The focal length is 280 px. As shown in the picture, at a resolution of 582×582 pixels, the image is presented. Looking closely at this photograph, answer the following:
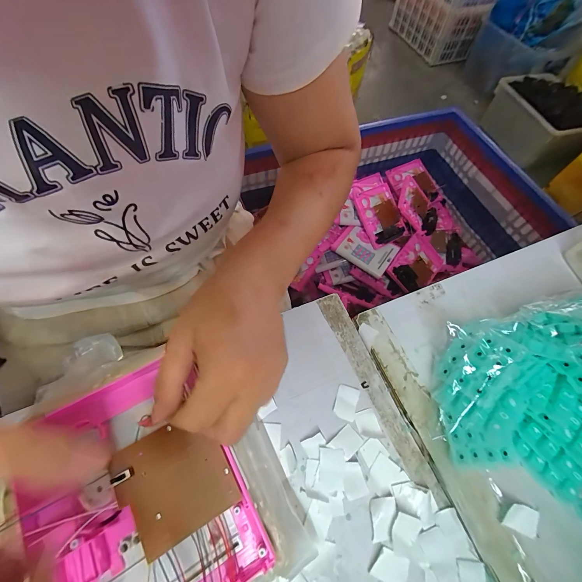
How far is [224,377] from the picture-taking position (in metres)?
0.167

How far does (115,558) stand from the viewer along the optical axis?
0.618 feet

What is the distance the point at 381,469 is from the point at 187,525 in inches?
6.17

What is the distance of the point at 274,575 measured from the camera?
0.624 feet

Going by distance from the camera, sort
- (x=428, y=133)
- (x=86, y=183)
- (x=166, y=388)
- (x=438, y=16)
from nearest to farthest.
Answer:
(x=86, y=183), (x=166, y=388), (x=428, y=133), (x=438, y=16)

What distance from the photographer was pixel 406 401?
0.264 metres

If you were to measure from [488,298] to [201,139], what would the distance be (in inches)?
13.08

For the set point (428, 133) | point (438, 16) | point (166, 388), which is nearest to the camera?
point (166, 388)

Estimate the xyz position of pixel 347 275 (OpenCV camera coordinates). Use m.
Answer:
(0.166, -0.047, 0.836)

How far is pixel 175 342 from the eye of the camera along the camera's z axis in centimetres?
18.4

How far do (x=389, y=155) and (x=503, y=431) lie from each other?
0.990 meters

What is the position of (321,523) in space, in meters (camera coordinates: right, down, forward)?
(0.025, 0.185, 0.226)

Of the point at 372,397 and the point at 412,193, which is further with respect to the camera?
the point at 412,193

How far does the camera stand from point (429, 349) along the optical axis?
0.284 meters

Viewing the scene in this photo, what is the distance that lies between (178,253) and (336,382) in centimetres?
19.0

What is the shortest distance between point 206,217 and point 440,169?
106.3cm

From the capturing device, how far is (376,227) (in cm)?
80.5

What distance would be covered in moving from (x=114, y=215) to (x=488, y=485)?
0.349m

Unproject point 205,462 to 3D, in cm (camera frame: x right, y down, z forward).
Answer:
(-6.4, 12.8, 21.1)

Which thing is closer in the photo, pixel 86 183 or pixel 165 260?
pixel 86 183

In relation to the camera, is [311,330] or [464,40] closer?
[311,330]

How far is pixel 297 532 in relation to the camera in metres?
0.203

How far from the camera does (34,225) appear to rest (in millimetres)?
165
